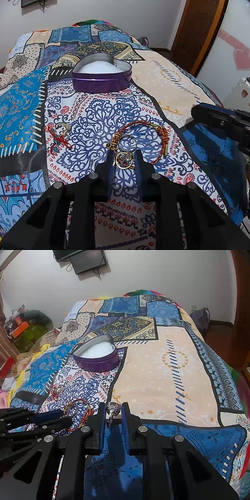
Estimate the camera's range to the patchwork bedspread at pixel (x=163, y=375). I need it in centimeters. Number only.
Answer: 19.9
Does pixel (x=88, y=289) lie farther from the camera than pixel (x=67, y=394)? Return a boolean.
Answer: True
Distance from camera: which is greater, pixel (x=147, y=358) or pixel (x=194, y=373)?
Answer: pixel (x=147, y=358)
Is pixel (x=31, y=349) nearer the camera than pixel (x=143, y=380), or is it the reverse?
Answer: pixel (x=143, y=380)
Please report the distance between the lens and pixel (x=86, y=279). I need it in centimeters. Number only.
Answer: 107.1
